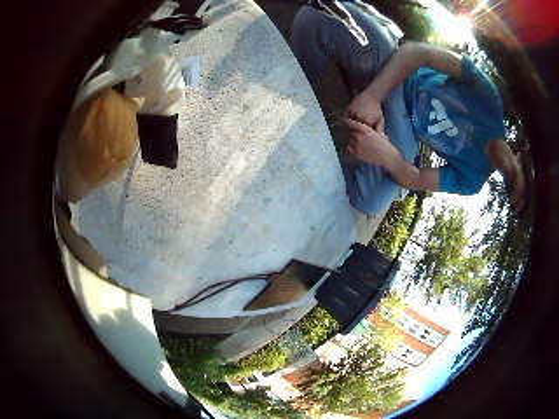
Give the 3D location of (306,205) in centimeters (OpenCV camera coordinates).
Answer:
(3.4, 3.0, 30.4)

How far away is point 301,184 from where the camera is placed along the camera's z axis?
0.884ft

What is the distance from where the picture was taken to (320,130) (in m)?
0.253

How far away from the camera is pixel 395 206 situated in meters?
3.709

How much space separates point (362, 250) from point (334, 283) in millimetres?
250

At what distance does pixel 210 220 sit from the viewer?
0.173 metres

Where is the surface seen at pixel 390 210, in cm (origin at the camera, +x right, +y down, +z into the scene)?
(336.9, 61.0, 378.7)

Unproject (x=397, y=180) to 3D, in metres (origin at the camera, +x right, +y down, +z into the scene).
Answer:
(0.323, -0.036, 0.330)

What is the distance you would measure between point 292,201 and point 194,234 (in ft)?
0.614

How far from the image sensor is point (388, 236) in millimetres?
3492

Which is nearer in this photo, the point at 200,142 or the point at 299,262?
the point at 200,142

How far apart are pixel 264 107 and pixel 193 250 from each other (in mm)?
246

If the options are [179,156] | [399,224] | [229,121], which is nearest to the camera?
[179,156]

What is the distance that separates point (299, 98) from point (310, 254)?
0.425 meters

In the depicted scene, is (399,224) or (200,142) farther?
(399,224)

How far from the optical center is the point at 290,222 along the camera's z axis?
289 mm

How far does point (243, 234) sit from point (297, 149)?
0.183 meters

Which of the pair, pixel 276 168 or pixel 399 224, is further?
pixel 399 224

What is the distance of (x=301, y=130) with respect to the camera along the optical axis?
223 mm

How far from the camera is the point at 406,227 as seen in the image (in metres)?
3.241

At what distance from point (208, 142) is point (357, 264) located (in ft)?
2.687

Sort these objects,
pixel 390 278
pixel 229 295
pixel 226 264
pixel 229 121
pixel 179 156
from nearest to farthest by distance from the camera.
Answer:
1. pixel 179 156
2. pixel 229 121
3. pixel 226 264
4. pixel 229 295
5. pixel 390 278

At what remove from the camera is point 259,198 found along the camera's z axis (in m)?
0.215
